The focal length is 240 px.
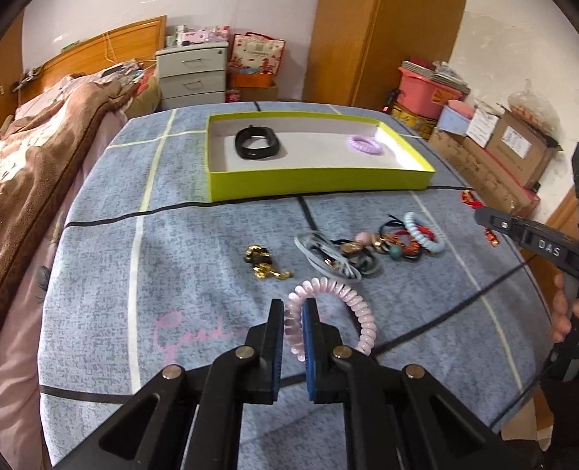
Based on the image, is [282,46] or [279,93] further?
[279,93]

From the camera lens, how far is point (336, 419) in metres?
0.108

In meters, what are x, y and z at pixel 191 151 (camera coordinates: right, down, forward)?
(-0.125, -0.108, 0.273)

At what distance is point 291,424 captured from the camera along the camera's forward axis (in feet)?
0.343

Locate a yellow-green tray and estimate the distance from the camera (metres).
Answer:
[314,181], 0.228 metres

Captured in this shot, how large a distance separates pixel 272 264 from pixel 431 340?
5.58 inches

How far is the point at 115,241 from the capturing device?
0.551ft

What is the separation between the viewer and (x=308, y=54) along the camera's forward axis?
4.629 feet

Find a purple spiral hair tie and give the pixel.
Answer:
(366,145)

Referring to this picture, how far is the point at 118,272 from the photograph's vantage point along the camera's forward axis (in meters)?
0.151

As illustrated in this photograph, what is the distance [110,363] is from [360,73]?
1.270 m

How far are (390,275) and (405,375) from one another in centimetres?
14.0

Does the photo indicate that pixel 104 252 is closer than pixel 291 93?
Yes

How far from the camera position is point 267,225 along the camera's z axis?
0.675ft

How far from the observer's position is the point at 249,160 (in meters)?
0.268

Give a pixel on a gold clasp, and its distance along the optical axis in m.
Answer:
[264, 268], 0.172 m

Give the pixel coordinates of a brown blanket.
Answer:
(40, 165)

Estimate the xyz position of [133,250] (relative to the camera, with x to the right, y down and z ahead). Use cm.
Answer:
(-13.0, 1.1, 16.6)

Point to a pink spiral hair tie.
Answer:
(349, 299)

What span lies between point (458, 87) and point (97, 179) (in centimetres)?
137.9

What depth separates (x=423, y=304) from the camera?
0.172 metres

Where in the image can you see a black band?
(258, 141)

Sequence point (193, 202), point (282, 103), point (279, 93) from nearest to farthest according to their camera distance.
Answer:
point (193, 202) < point (282, 103) < point (279, 93)
